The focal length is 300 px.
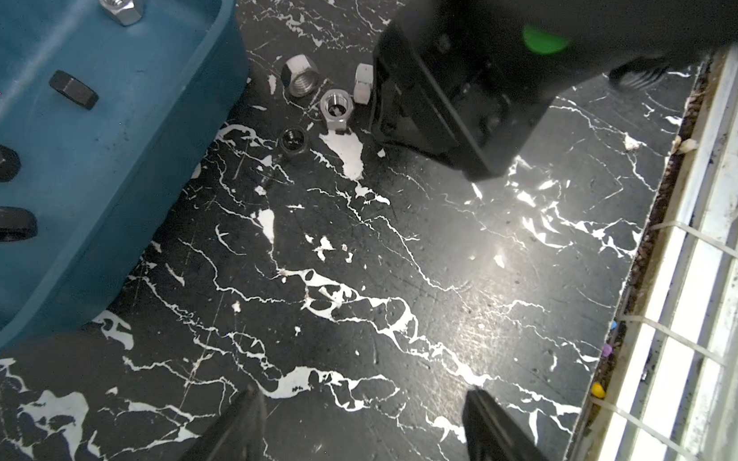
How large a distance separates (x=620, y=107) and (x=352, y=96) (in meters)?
0.213

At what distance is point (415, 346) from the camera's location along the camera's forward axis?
198 millimetres

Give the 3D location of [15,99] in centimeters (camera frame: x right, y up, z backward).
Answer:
(-24.5, 8.5, -20.7)

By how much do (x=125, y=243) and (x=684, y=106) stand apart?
0.410m

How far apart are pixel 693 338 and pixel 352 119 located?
0.282m

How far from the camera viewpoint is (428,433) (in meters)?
0.189

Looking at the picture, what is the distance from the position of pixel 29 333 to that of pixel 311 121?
7.26 inches

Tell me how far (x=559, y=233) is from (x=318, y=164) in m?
0.181

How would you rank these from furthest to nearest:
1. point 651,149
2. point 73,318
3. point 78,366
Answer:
point 651,149 > point 78,366 > point 73,318

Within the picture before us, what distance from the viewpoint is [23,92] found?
0.208m

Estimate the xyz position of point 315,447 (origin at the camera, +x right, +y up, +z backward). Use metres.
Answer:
(-0.033, -0.125, -0.183)

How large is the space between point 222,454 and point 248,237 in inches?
5.89

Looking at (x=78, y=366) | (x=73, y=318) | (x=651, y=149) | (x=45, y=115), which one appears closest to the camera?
(x=73, y=318)

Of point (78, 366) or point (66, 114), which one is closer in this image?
point (78, 366)

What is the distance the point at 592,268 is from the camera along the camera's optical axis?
0.215 metres

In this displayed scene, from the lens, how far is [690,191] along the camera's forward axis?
23.2 cm

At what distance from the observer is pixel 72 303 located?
0.484 ft

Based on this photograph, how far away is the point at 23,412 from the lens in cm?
17.6

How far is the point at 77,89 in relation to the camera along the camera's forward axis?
19.8cm

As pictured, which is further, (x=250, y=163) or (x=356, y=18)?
(x=356, y=18)

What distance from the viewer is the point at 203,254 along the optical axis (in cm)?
19.9

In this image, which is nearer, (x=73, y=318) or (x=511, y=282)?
(x=73, y=318)

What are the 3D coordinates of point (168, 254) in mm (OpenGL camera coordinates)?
(-133, -15, -198)
